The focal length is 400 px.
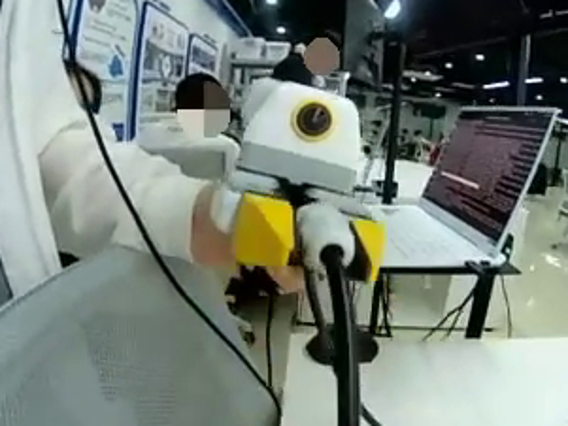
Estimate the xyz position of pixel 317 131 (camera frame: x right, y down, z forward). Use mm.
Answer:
(19, -49, 235)

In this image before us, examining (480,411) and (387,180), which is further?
(387,180)

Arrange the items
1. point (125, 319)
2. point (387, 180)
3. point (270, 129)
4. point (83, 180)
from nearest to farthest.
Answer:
point (270, 129)
point (125, 319)
point (83, 180)
point (387, 180)

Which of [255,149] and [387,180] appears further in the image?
[387,180]

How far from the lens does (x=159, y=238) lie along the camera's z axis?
1.036 ft

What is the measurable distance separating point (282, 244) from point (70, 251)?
246 mm

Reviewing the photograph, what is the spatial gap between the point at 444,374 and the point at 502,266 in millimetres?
184

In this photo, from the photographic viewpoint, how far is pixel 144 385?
0.267 meters

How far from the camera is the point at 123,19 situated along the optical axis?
84.99 inches

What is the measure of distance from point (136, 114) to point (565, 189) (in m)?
4.383

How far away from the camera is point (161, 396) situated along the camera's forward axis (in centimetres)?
27.6

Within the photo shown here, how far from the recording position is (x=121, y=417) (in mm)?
232

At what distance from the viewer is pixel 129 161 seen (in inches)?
13.11

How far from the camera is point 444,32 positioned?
69.3 centimetres

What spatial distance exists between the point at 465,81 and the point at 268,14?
254.0 cm

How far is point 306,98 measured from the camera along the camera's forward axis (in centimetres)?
23.2

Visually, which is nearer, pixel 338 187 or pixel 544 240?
pixel 338 187

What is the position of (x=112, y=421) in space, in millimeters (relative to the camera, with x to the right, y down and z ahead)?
(-122, 132, 224)

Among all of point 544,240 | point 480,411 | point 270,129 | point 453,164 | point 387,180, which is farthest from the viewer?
point 544,240

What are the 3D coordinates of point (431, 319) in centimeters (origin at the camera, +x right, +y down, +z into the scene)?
(76.6, 55.4, 192.9)

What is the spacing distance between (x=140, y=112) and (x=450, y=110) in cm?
336.4

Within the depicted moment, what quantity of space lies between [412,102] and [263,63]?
1.832 m

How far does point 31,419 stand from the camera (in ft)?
0.555
